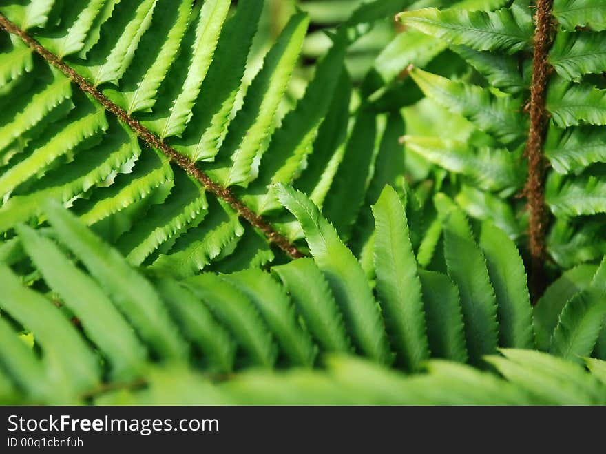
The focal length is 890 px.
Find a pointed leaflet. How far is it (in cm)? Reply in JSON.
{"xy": [398, 281], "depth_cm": 24.8}
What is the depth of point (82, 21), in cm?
26.8
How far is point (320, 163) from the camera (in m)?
0.30
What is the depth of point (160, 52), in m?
0.27
